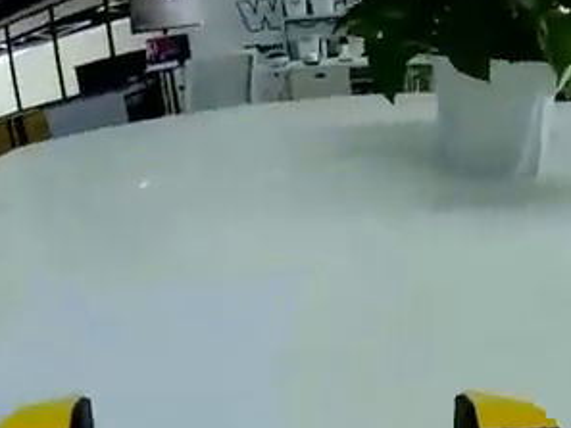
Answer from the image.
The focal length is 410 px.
Can you tell how far the point at (139,379) is from the camera? Answer in a sentence.
=> It's about 7.6 inches away.
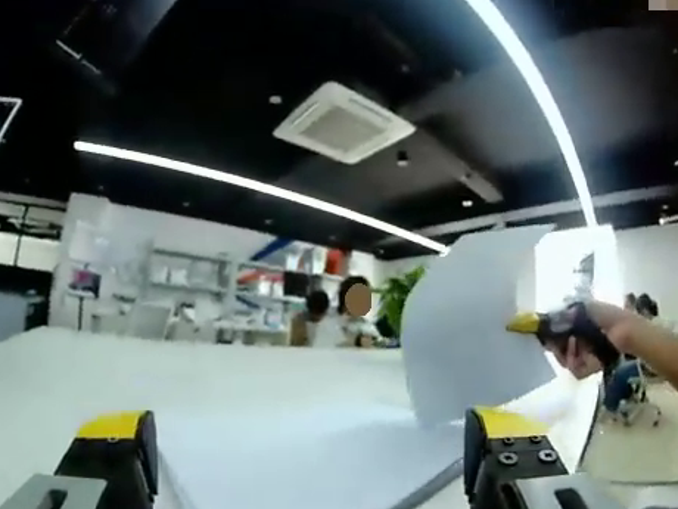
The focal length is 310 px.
Can you tell how far the point at (504,105) is from the camera? Answer in a sentence.
=> It's about 92.4 inches away.
